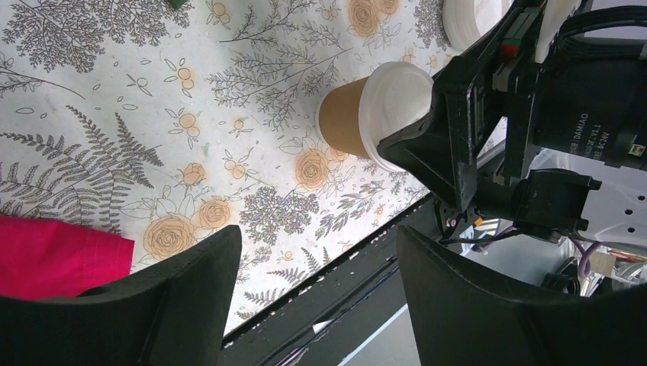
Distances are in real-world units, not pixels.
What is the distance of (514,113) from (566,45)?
4.1cm

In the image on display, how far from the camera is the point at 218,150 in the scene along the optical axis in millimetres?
284

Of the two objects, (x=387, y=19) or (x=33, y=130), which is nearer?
(x=33, y=130)

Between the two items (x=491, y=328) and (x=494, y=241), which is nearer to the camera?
(x=491, y=328)

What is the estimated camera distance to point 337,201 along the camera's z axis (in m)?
0.363

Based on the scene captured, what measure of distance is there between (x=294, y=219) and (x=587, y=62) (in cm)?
25.7

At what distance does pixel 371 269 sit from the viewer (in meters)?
0.407

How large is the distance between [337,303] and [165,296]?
1.089 ft

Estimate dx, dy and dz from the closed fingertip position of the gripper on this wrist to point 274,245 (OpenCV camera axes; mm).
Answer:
(-49, 41, 179)

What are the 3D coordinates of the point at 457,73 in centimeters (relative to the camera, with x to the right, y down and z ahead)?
(5.7, -4.8, 13.9)

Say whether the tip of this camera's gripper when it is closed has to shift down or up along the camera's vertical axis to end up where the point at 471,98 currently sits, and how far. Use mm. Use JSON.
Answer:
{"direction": "up", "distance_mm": 56}

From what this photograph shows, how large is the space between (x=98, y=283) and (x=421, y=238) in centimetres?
24.0

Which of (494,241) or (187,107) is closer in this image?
(187,107)

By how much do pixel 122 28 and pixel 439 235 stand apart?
0.430 metres

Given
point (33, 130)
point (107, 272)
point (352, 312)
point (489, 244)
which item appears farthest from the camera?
point (489, 244)

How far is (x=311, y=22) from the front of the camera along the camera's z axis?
313 mm

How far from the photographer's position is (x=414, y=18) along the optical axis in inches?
15.07

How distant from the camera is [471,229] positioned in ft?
1.677

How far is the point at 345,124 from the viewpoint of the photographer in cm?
27.6

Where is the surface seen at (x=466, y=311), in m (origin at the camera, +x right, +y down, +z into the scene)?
(0.034, 0.030, 0.078)

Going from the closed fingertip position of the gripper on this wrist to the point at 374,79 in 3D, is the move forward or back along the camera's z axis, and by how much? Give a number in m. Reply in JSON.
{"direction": "forward", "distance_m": 0.097}

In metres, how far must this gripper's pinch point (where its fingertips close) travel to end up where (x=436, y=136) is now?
0.089

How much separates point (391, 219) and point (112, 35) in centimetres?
33.5

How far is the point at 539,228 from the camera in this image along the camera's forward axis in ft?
1.311

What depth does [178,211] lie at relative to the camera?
27.3 cm

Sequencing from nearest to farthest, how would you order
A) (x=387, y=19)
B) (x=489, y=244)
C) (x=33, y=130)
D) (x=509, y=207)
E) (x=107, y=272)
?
(x=33, y=130) < (x=107, y=272) < (x=387, y=19) < (x=509, y=207) < (x=489, y=244)

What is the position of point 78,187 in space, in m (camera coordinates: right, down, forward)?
(-0.177, 0.000, 0.233)
